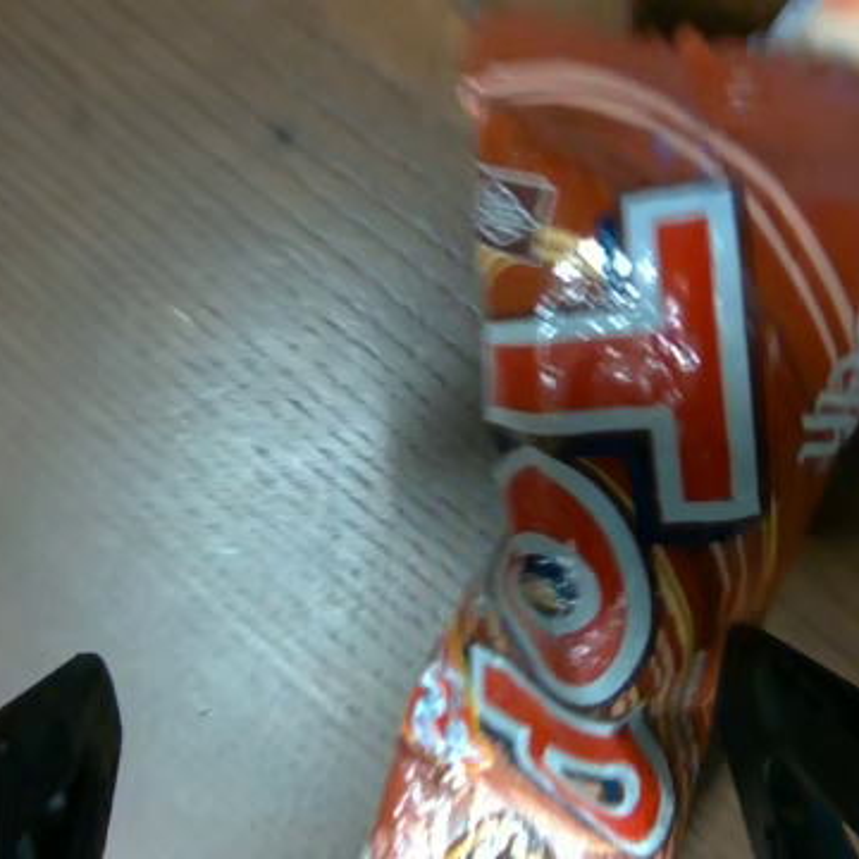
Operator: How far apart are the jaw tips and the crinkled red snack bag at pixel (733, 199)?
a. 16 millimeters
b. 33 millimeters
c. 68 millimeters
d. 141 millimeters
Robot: c
